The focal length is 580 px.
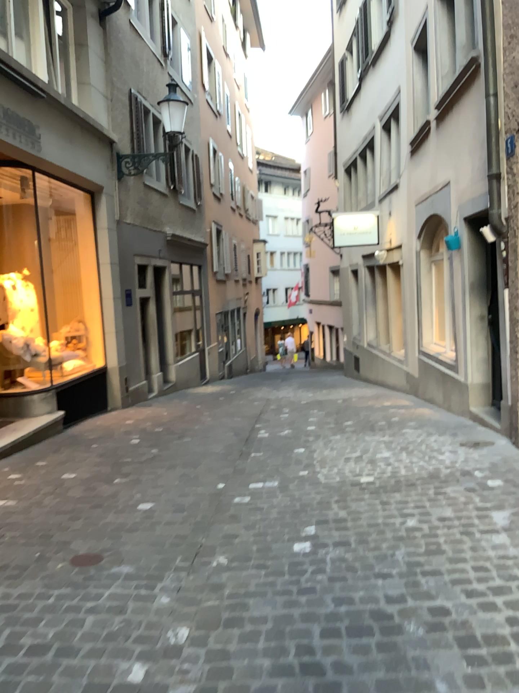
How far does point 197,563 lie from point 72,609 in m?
0.68

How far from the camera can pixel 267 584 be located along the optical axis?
2750mm

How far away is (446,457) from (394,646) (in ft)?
8.64

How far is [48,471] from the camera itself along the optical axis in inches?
193

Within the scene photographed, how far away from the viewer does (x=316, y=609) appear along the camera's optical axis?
8.18ft

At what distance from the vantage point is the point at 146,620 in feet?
8.16

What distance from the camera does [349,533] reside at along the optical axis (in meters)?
3.30

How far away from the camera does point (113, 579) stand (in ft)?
9.42

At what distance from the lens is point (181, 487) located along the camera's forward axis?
4.41m

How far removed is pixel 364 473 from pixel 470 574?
173 cm

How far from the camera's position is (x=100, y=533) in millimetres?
3482

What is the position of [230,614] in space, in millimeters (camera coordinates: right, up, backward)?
(-124, -1193, -2500)

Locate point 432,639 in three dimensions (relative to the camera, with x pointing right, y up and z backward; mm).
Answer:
(673, -1158, -2229)

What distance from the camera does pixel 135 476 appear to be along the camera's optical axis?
4.72 m

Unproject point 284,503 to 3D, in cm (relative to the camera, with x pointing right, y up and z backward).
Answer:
(17, -112, -392)
